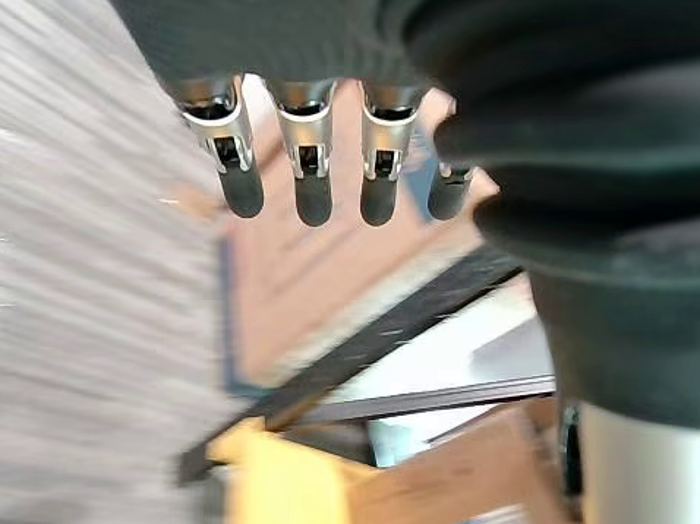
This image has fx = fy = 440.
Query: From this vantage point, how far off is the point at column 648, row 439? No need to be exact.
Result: That's 6 cm.
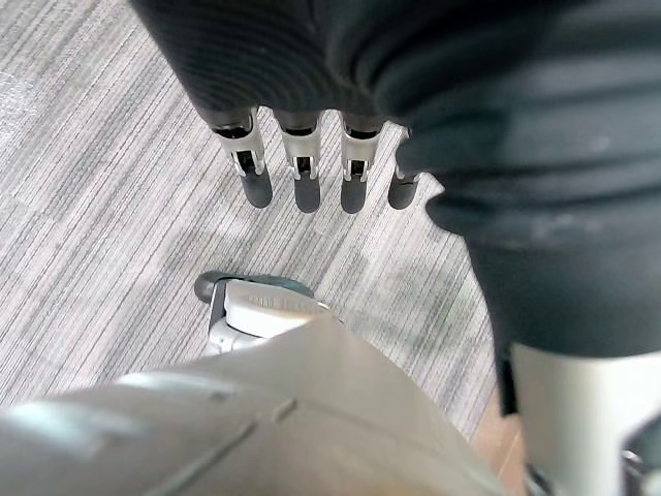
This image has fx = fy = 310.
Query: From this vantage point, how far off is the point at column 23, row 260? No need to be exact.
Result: That's 46 cm.
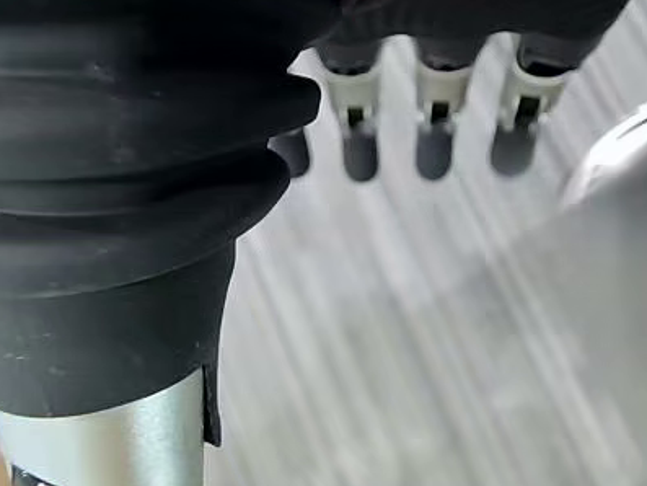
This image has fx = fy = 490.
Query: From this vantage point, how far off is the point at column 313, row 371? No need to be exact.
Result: That's 69 cm.
